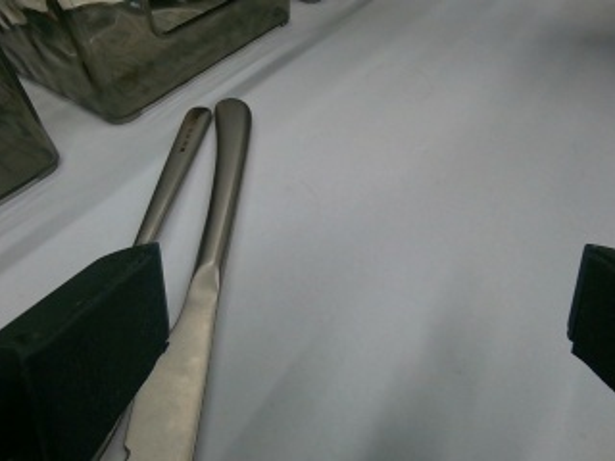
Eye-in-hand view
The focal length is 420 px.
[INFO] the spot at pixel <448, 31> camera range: 28.9 centimeters
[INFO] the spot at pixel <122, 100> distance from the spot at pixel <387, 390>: 17.7 centimeters
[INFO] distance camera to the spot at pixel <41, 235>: 16.9 centimeters
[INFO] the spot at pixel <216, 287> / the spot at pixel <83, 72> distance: 12.1 centimeters
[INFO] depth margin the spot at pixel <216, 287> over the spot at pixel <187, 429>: 2.9 centimeters
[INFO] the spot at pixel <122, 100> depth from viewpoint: 20.5 centimeters
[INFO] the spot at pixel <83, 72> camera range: 19.3 centimeters
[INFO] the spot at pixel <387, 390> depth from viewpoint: 13.4 centimeters
